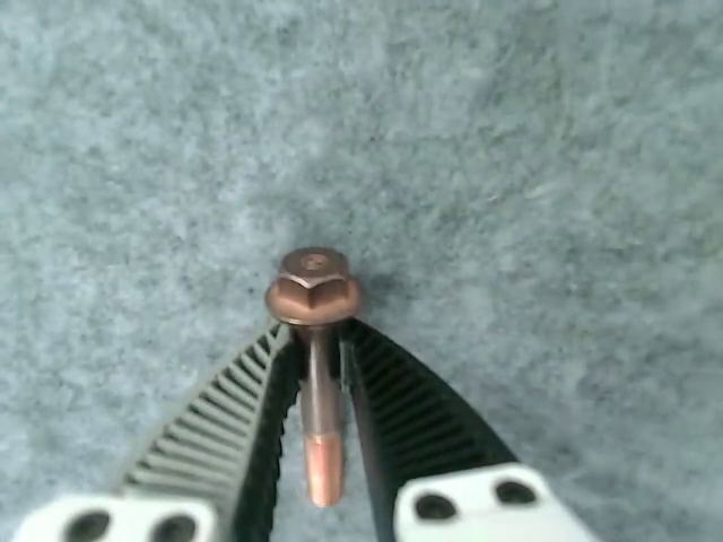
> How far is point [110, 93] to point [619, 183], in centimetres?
approx. 11.3 cm
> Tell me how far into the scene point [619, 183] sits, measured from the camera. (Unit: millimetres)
approx. 113 mm
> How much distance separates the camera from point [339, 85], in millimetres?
approx. 108 mm
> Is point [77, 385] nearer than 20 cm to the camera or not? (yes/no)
yes
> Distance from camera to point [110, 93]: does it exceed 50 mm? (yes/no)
yes
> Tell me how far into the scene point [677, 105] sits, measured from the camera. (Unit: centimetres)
approx. 10.7 cm
